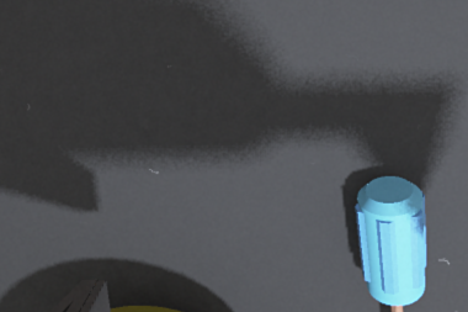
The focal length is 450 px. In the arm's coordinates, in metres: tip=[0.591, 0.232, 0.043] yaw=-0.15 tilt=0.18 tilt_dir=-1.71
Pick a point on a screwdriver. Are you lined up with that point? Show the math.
Screwdriver: pixel (393, 247)
Where the gripper would land: (290, 196)
Error right in the image ≈ 0.033 m
Error up in the image ≈ -0.006 m
Image right, in the arm's axes = (cos(yaw), sin(yaw)) = (cos(-0.15), sin(-0.15)) = (0.989, -0.149)
Image up, in the arm's axes = (-sin(yaw), cos(yaw)) = (0.149, 0.989)
Move = error right * image right + error up * image up = 0.033 * (0.989, -0.149) + (-0.006) * (0.149, 0.989) = (0.032, -0.011) m
Goal = tip + move = (0.591, 0.232) + (0.032, -0.011) = (0.623, 0.221) m
Length of the move = sqrt(0.032^2 + (-0.011)^2) = 0.034 m
Lined up (within 0.02 m)? 0.034 >= 0.02, so no
